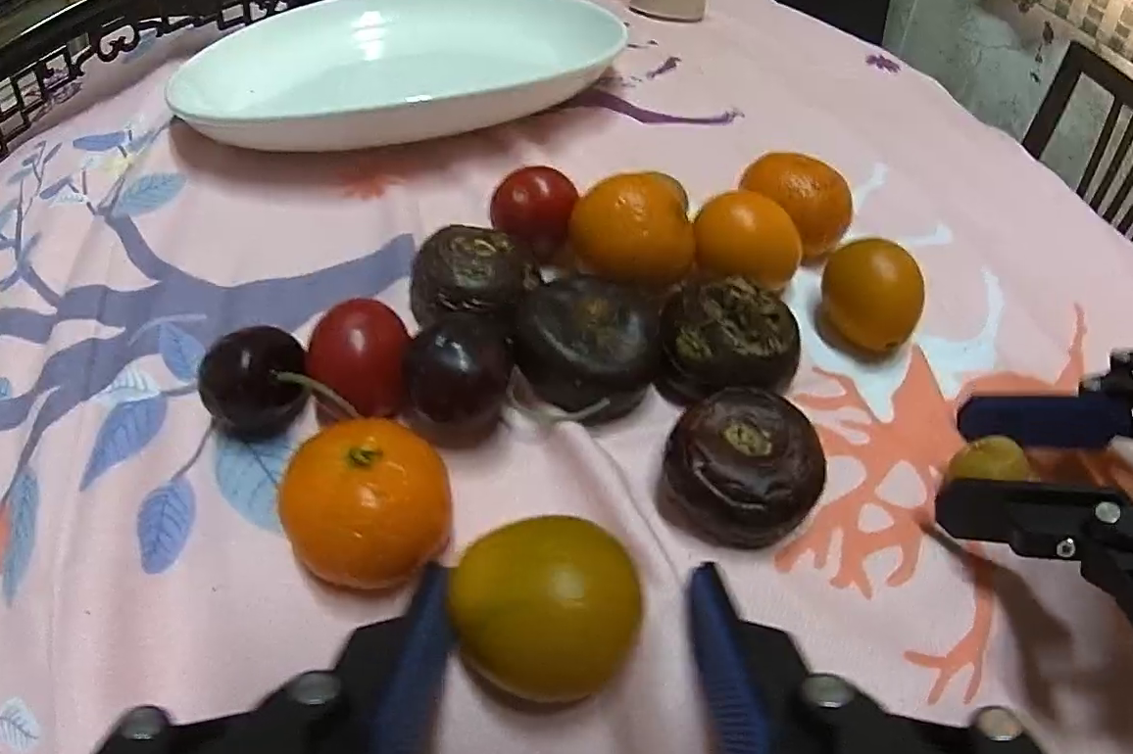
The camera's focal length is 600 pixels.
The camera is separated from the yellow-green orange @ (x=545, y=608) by 9.8 cm.
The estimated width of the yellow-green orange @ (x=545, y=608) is 3.5 cm.
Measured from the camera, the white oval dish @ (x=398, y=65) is 30.0 cm away.
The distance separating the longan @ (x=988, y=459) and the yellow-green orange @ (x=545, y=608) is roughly 12.8 cm.
